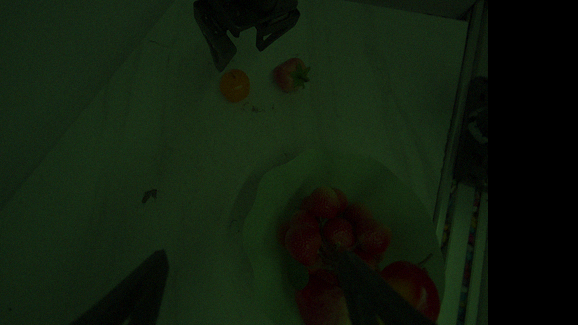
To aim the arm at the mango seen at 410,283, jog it 0.150 meters to the right and 0.096 meters down.
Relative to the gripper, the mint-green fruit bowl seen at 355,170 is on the right.
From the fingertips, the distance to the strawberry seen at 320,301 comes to 0.155 meters.
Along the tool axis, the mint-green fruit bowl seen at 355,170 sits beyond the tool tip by 0.176 meters.
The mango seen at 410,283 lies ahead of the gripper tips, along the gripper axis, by 0.047 meters.
